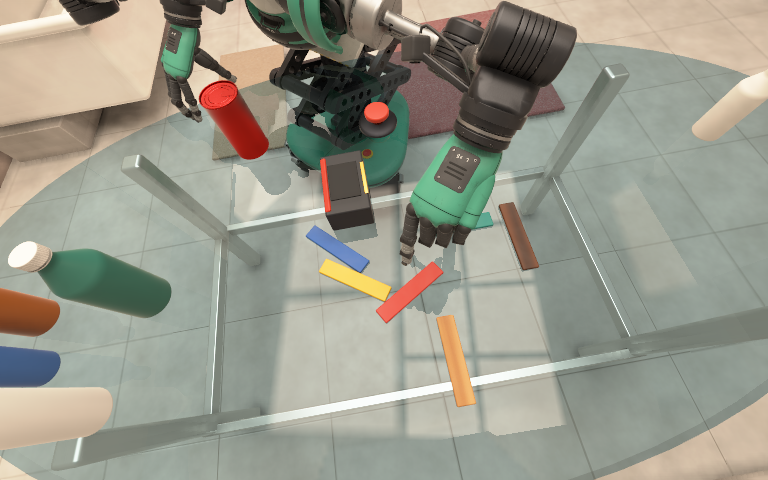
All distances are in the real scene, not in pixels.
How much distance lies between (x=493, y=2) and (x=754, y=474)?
247.3 cm

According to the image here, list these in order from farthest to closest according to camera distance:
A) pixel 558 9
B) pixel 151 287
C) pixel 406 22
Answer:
pixel 558 9 > pixel 406 22 > pixel 151 287

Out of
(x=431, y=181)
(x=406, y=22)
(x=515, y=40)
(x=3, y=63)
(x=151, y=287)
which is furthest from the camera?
(x=3, y=63)

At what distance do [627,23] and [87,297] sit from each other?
263.4 centimetres

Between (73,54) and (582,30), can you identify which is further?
(582,30)

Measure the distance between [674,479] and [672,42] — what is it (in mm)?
2081

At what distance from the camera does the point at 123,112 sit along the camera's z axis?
72.88 inches

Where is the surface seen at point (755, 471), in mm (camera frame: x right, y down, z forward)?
(1121, 699, 956)

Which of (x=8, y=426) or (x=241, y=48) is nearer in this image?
(x=8, y=426)

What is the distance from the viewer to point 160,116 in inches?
71.33

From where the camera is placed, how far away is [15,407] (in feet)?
1.226

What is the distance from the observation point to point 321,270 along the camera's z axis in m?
0.557

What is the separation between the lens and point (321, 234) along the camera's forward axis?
0.587 meters

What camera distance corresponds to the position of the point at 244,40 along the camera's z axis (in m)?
2.044

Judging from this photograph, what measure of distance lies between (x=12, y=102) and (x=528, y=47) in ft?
7.516

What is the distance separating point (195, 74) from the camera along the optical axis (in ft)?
6.371

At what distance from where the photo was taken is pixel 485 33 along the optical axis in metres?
0.270

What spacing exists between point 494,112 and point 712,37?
2.427 metres

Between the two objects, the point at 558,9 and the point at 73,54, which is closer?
the point at 73,54

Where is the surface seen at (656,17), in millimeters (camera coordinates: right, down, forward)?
(1568, -1280, 1822)

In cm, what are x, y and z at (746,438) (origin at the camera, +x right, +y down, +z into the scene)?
(113.4, 62.1, 99.0)

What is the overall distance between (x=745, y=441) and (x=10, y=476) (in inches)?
96.43

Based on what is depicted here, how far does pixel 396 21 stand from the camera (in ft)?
1.942
